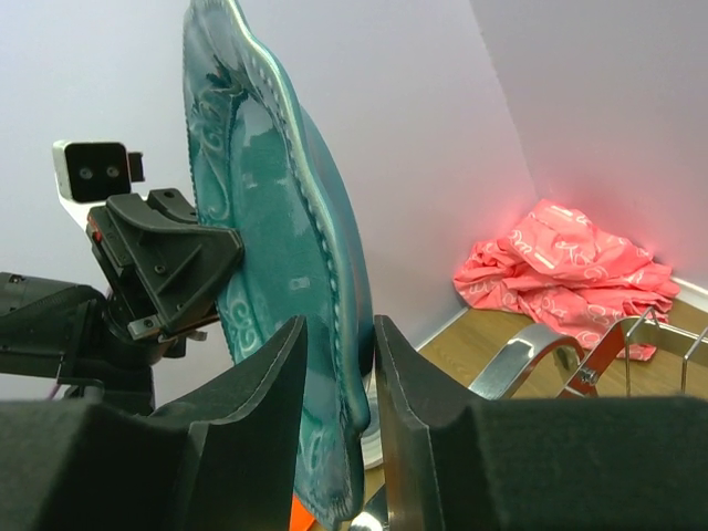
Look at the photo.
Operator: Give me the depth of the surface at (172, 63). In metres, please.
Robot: 0.536
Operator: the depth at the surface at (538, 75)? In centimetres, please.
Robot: 65.6
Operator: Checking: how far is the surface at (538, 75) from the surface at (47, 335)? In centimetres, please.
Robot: 69.6
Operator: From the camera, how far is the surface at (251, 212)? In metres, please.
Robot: 0.214
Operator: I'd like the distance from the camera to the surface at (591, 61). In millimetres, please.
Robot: 562
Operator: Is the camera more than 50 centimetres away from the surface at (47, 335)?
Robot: no
